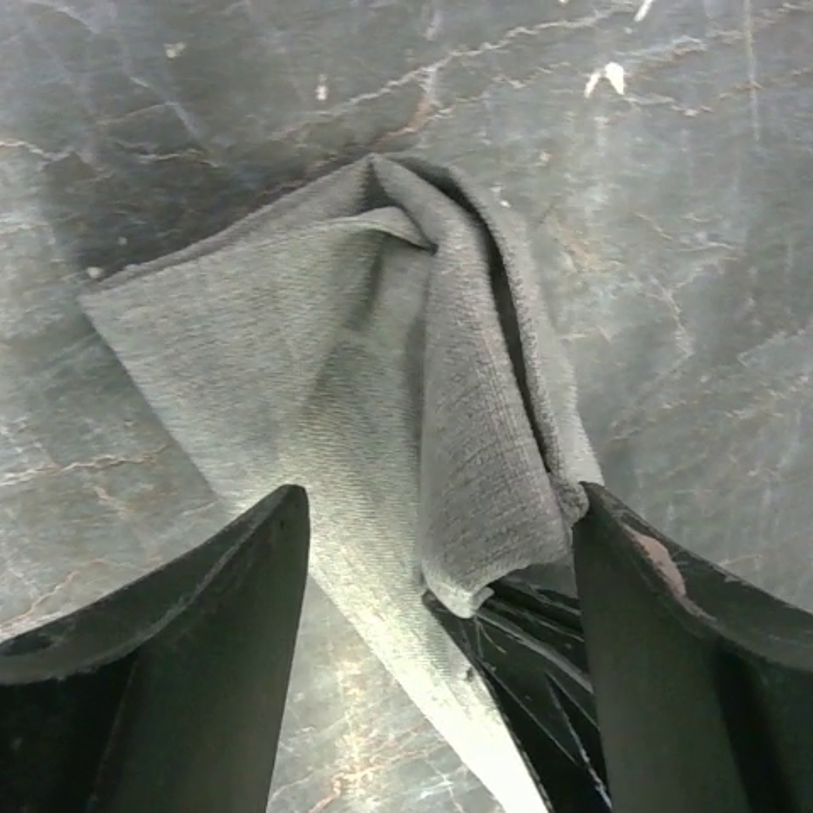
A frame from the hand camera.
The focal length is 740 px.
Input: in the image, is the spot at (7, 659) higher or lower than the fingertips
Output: lower
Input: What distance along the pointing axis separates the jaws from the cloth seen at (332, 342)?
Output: 0.034 m
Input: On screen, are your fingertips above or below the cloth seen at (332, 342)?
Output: below
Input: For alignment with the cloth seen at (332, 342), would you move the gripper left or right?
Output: left
